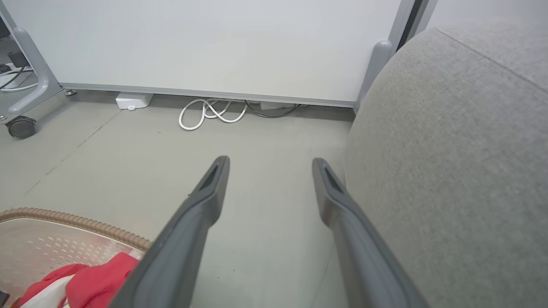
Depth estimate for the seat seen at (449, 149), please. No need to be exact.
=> About 13 centimetres from the camera.
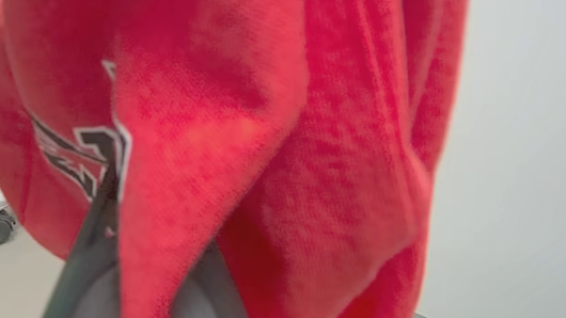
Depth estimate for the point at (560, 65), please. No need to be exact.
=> About 58 centimetres from the camera.
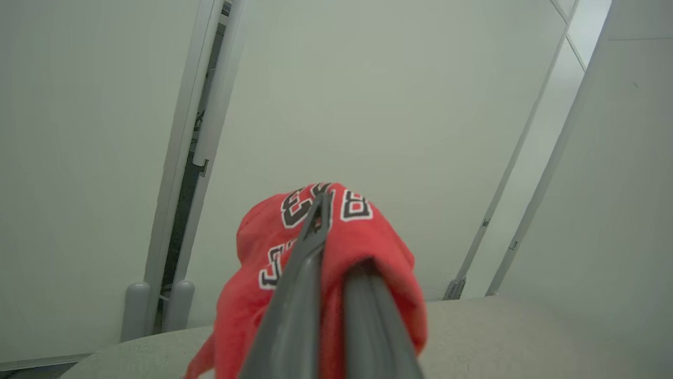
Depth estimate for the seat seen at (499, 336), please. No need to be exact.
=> About 46 centimetres from the camera.
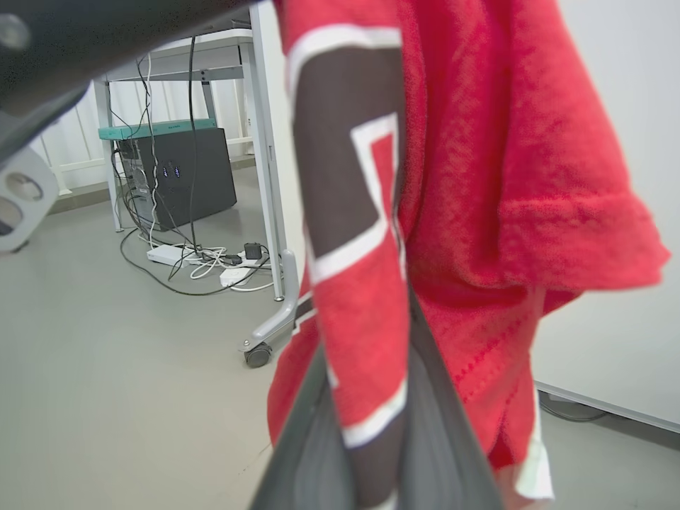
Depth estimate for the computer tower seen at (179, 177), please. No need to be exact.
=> About 181 centimetres from the camera.
